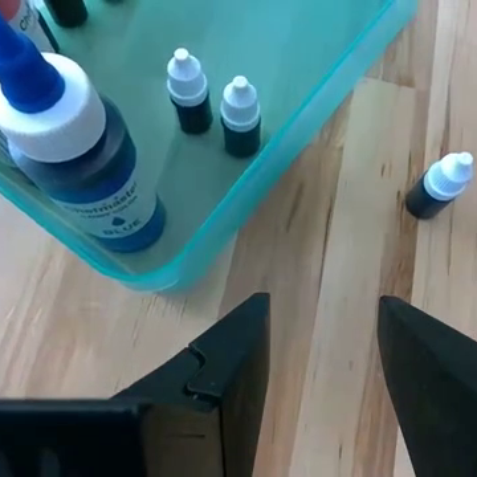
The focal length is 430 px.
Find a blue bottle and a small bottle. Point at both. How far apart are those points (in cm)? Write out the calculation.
Blue bottle: at (61, 125), depth ≈ 11.8 cm
Small bottle: at (441, 184), depth ≈ 19.1 cm
Offset in the image plane ≈ 13.1 cm
Depth offset = 19.1 - 11.8 = 7.3 cm
Distance = √(offset in the image plane² + depth offset²) = √(13.1² + 7.3²) = 15.0 cm
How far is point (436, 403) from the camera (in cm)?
7.6
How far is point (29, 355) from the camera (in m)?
0.183
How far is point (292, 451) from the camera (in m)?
0.182
